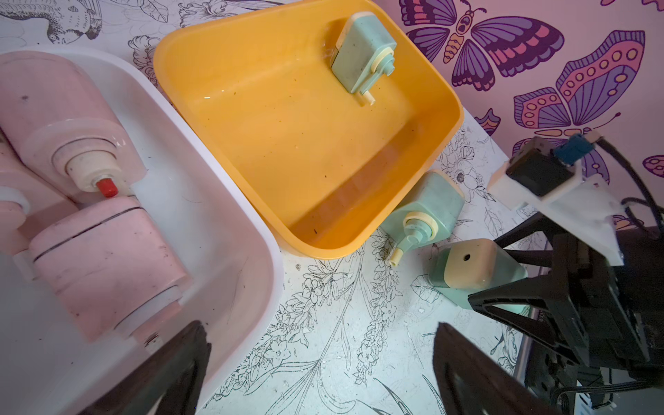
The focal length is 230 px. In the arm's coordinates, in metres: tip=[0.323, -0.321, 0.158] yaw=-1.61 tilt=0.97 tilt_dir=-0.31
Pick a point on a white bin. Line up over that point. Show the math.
White bin: pixel (216, 223)
Going straight down, the gripper lands at: (265, 328)
Error right in the image ≈ -0.057 m
Error up in the image ≈ 0.086 m
Image right, in the arm's axes = (cos(yaw), sin(yaw)) = (cos(-1.61), sin(-1.61)) = (-0.039, -0.999)
Image up, in the arm's axes = (-sin(yaw), cos(yaw)) = (0.999, -0.039)
Move = error right · image right + error up · image up = -0.057 · (-0.039, -0.999) + 0.086 · (0.999, -0.039) = (0.088, 0.054) m
Target = tip + move = (0.323, -0.321) + (0.088, 0.054) = (0.411, -0.267) m
Length of the move = √(0.088² + 0.054²) = 0.103 m
Lined up before the move (within 0.02 m)? 0.103 ≥ 0.02, so no
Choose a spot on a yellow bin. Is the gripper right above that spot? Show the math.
Yellow bin: pixel (287, 143)
Going straight down, the gripper lands at: (265, 328)
Error right in the image ≈ 0.005 m
Error up in the image ≈ 0.193 m
Image right, in the arm's axes = (cos(yaw), sin(yaw)) = (cos(-1.61), sin(-1.61)) = (-0.039, -0.999)
Image up, in the arm's axes = (-sin(yaw), cos(yaw)) = (0.999, -0.039)
Move = error right · image right + error up · image up = 0.005 · (-0.039, -0.999) + 0.193 · (0.999, -0.039) = (0.193, -0.013) m
Target = tip + move = (0.323, -0.321) + (0.193, -0.013) = (0.516, -0.334) m
Length of the move = √(0.193² + (-0.013)²) = 0.193 m
Lined up (within 0.02 m)? 0.193 ≥ 0.02, so no
